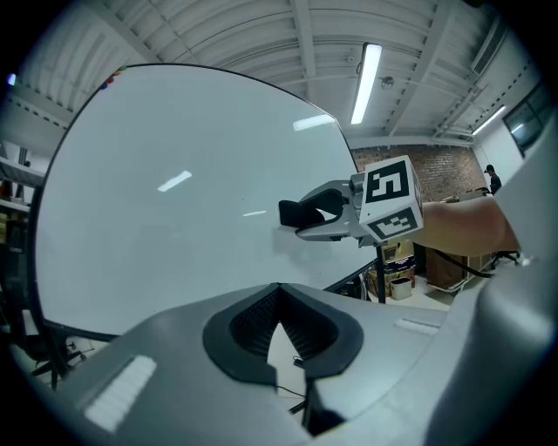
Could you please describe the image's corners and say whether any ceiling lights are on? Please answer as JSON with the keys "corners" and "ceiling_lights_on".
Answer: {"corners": "dark, as with a wide fisheye lens", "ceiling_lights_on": true}
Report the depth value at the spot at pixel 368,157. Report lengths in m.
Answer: 2.071 m
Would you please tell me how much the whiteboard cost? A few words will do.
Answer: Sorry, the photo can't show that.
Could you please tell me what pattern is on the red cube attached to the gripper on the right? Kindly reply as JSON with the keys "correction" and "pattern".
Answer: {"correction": "The cube is white, not red.", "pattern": "black and white square markers"}
